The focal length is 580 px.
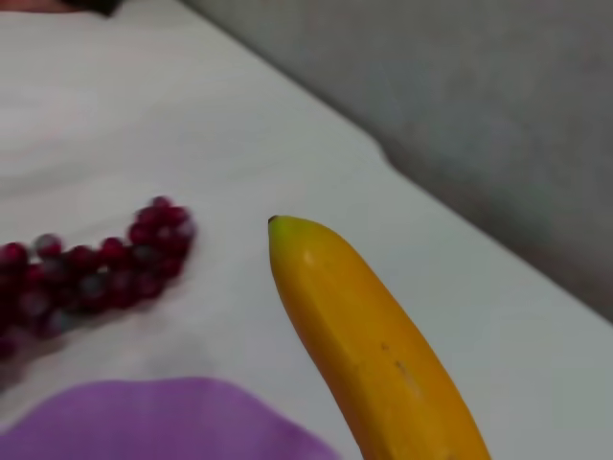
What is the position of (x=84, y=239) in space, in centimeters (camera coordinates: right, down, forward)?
(-16.9, 0.6, 43.3)

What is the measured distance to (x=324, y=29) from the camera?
0.641 m

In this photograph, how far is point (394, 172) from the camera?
58.9cm

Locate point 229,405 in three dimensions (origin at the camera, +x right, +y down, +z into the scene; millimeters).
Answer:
(-43, 89, 297)

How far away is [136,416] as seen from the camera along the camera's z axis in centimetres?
28.6

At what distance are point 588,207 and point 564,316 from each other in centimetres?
9.8

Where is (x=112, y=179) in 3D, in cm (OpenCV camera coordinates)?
(-16.8, -4.3, 48.8)

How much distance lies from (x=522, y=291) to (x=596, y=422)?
12.3cm

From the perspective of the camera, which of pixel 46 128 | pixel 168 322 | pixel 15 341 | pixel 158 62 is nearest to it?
pixel 15 341

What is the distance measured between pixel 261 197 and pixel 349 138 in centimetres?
15.2

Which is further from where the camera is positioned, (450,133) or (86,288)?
(450,133)

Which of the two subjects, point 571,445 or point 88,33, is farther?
point 88,33

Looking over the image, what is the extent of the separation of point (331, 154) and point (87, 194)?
0.776 ft

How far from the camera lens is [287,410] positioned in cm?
36.3

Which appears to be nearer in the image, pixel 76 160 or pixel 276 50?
pixel 76 160

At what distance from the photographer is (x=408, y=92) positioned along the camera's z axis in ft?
1.955

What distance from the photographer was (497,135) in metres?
0.544

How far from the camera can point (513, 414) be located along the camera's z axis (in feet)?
1.330

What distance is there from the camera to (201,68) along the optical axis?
654 mm

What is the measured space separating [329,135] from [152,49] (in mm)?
231

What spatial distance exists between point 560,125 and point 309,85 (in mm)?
297

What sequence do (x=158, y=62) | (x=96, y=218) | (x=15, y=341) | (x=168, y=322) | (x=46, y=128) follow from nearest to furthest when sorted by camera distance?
(x=15, y=341) < (x=168, y=322) < (x=96, y=218) < (x=46, y=128) < (x=158, y=62)

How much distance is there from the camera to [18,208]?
44.1 cm
